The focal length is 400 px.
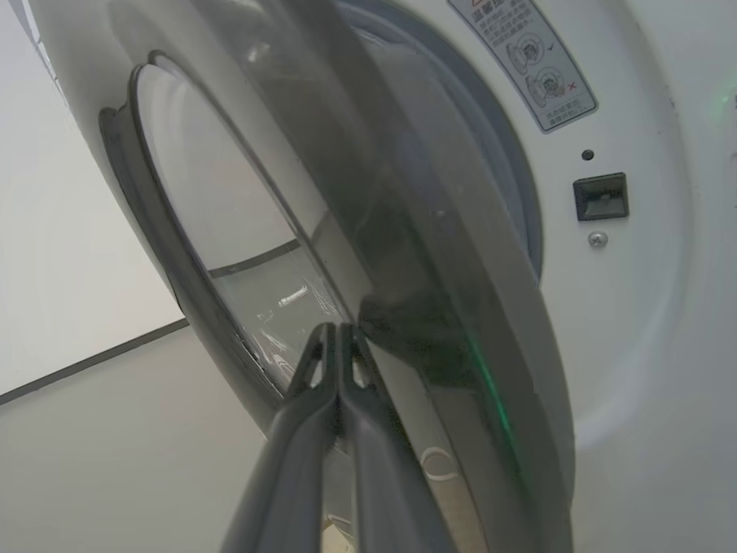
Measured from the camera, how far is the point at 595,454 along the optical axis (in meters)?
0.248

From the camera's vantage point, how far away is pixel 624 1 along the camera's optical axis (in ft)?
0.447

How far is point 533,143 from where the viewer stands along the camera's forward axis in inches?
7.50

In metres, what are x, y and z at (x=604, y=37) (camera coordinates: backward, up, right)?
(-0.152, 0.089, 0.088)

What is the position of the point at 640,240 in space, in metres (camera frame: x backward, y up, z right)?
(-0.187, 0.016, 0.121)

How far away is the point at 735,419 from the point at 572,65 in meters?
0.174

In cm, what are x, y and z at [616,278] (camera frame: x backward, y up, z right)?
(-20.3, -0.1, 11.9)

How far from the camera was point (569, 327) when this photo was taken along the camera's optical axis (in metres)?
0.233

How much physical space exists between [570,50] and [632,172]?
2.22 inches

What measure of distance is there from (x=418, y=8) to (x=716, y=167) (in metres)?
0.136

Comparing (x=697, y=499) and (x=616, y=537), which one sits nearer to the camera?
(x=697, y=499)

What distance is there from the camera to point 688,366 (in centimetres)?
19.1

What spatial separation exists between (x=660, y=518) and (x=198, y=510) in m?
0.705

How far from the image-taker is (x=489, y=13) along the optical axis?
170 mm

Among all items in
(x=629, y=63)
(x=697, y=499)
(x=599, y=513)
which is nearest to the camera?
(x=629, y=63)

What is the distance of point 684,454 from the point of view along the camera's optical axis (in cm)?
21.6

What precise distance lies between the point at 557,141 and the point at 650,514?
0.228 metres

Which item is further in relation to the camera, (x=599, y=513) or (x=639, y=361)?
(x=599, y=513)

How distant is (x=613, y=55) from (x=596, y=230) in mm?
76

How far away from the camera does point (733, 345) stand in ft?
0.576

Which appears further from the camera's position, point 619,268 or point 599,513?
point 599,513

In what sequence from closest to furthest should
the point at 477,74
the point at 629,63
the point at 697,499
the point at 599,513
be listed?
the point at 629,63
the point at 477,74
the point at 697,499
the point at 599,513

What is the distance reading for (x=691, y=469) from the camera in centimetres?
21.7
